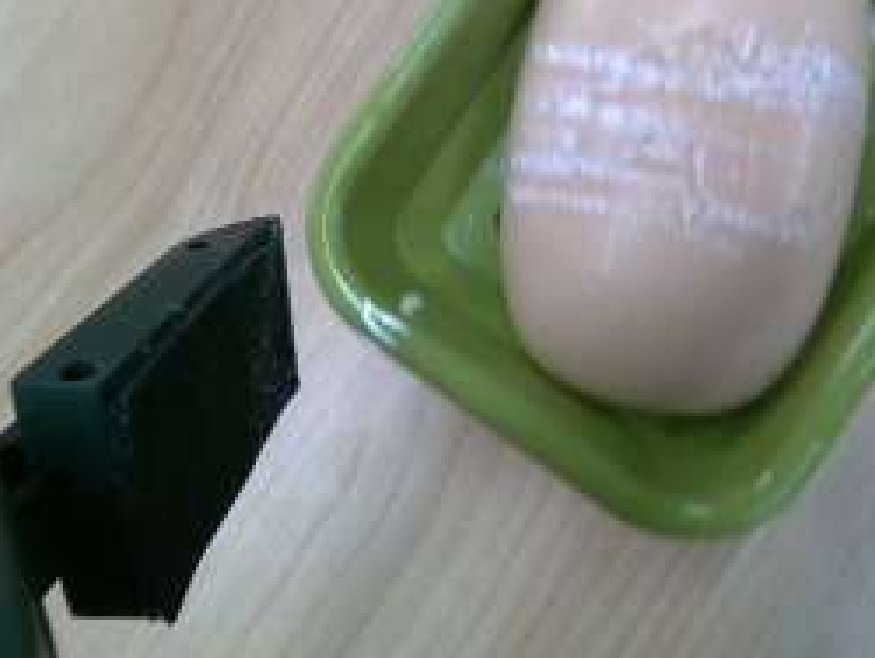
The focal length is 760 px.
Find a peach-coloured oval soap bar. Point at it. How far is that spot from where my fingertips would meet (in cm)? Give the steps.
Where the fingertips would meet: at (607, 255), depth ≈ 11.2 cm
Peach-coloured oval soap bar: at (684, 131), depth ≈ 11.7 cm
Forward = object depth - fingertip depth = 11.7 - 11.2 = 0.5 cm
Right of the fingertips ≈ 1.2 cm
Down from the fingertips ≈ -1.9 cm
Distance = sqrt(forward^2 + right^2 + down^2) = sqrt(0.5^2 + 1.2^2 + (-1.9)^2) = 2.3 cm
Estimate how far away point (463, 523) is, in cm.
15.6
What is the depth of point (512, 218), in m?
0.127
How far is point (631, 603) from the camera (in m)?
0.152
